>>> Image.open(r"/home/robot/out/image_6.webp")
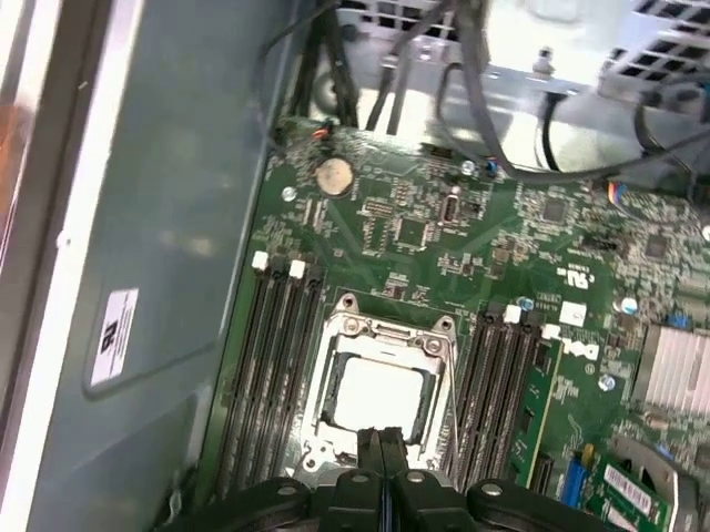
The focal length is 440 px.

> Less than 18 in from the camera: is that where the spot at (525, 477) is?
Yes.
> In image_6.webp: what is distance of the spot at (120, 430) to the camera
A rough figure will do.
6 in.
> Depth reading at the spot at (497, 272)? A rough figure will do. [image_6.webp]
10 in.
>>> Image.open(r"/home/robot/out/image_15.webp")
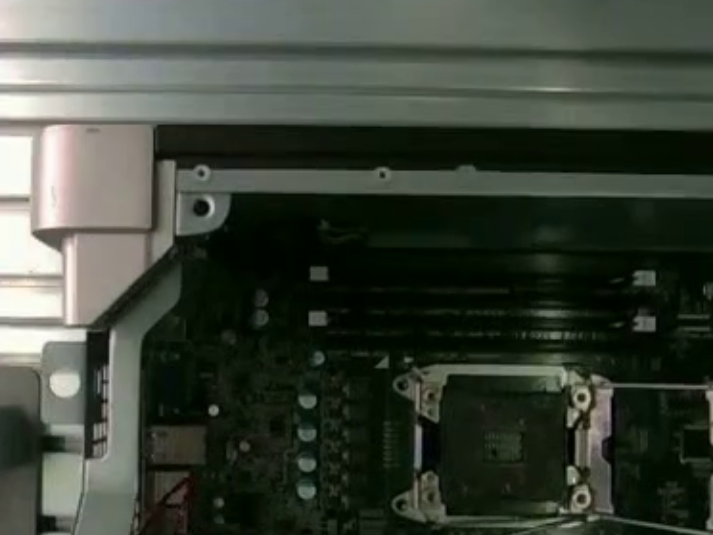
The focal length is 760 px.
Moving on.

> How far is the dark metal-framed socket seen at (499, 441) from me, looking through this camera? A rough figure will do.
14 in.
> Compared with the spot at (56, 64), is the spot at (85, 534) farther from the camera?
No.
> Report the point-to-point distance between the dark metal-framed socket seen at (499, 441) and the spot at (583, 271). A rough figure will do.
4 in.
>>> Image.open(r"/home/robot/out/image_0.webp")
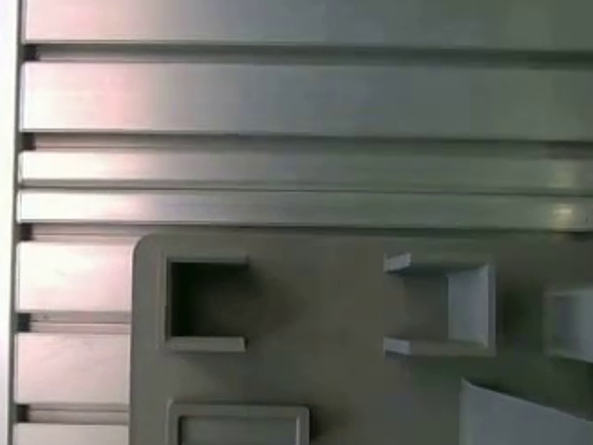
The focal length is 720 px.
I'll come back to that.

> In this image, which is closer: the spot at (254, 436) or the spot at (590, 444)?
The spot at (590, 444).
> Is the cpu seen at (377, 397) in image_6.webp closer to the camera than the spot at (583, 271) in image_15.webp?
Yes.
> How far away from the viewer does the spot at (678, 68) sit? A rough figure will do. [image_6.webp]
9 in.
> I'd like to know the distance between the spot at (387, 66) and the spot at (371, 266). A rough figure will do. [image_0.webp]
4 in.
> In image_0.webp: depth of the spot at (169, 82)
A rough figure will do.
13 in.
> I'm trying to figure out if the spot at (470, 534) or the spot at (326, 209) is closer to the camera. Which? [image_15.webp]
The spot at (326, 209).
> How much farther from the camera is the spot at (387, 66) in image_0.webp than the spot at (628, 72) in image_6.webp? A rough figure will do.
3 in.
